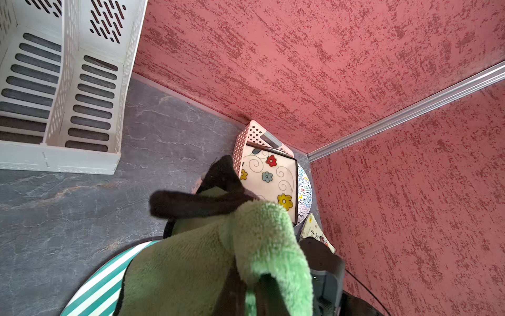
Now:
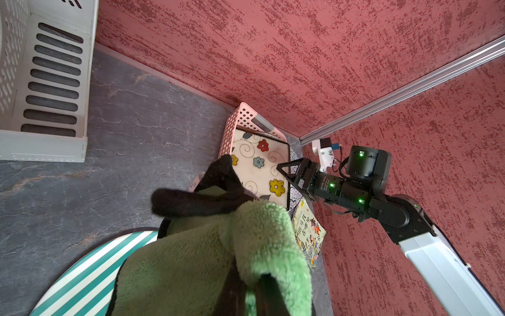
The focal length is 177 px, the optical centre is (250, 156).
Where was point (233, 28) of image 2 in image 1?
[246, 57]
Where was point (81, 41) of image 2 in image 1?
[116, 69]
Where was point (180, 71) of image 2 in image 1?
[197, 93]
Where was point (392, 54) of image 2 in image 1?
[395, 77]
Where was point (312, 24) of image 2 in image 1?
[319, 53]
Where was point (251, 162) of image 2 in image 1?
[260, 176]
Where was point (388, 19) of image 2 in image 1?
[389, 48]
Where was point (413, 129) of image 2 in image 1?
[421, 148]
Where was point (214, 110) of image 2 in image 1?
[227, 128]
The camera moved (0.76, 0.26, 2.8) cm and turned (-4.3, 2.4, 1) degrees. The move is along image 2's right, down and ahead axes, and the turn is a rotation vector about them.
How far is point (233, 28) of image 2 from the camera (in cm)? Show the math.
In image 1: (246, 57)
Lens distortion: small, but non-square pixels can throw off triangulation
Depth ≈ 39.5 cm
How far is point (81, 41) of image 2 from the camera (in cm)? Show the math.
In image 1: (116, 69)
Lens distortion: small, but non-square pixels can throw off triangulation
Depth ≈ 35.0 cm
